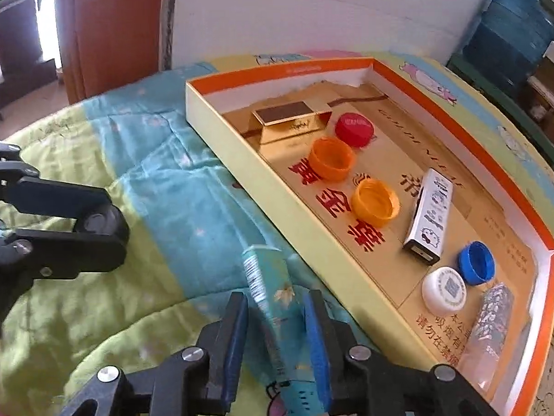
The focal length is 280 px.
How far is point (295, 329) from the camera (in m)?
0.12
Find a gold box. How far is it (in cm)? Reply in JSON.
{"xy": [290, 120], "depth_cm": 18.1}
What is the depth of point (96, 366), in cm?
9.6
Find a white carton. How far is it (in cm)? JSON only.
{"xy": [432, 219], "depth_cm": 16.8}
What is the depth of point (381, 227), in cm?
17.1
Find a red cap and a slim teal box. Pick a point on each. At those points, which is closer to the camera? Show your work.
Red cap: at (354, 129), depth ≈ 19.7 cm
Slim teal box: at (269, 301), depth ≈ 11.8 cm
Compare the depths: 11.8 < 19.7
Answer: slim teal box
